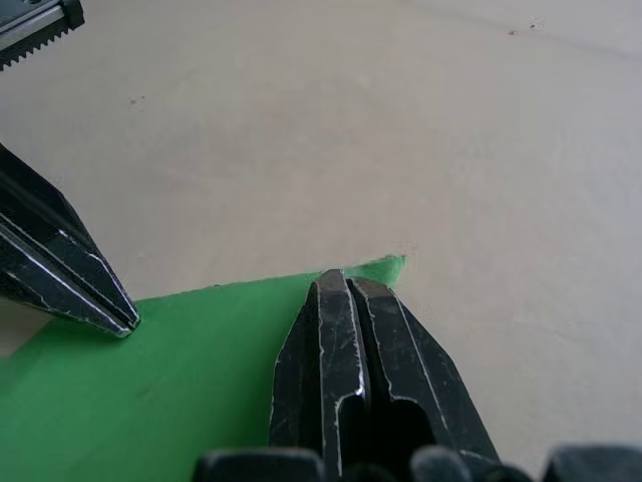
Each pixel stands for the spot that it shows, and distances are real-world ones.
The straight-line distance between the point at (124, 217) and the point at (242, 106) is 0.068 m.
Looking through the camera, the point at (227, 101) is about 0.171 m away.
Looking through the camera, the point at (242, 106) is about 0.168 m away.
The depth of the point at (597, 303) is 0.099 m.
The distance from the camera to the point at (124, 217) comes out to 0.134 m.
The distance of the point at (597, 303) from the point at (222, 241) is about 0.105 m.
